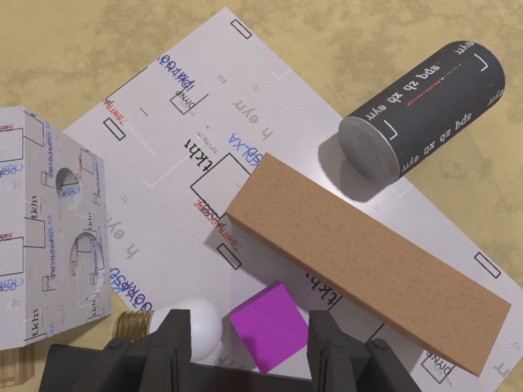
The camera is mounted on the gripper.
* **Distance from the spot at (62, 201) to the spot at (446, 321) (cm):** 27.8
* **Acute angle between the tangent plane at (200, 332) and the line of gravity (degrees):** 65
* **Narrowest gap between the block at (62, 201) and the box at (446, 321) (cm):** 10.6
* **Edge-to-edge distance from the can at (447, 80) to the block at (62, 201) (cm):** 20.7
